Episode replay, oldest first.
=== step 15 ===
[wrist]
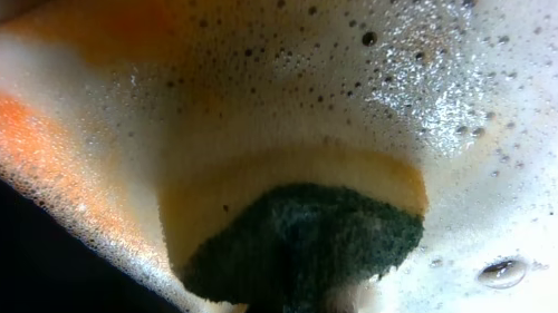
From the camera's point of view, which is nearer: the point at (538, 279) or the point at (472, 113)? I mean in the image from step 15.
The point at (472, 113).
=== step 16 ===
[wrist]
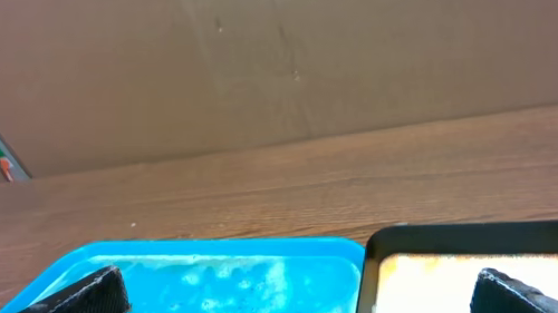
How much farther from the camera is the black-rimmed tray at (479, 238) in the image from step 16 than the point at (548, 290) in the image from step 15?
0.179 m.
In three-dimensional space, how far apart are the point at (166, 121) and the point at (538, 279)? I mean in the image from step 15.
0.123 m.
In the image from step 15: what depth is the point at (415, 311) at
0.124 m.
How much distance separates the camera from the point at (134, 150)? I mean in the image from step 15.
0.081 m.
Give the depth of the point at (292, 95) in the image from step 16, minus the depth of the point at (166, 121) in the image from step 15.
0.552 m.
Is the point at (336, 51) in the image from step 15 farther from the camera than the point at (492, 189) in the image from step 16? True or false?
False.
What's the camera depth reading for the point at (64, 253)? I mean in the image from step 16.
0.534 m.
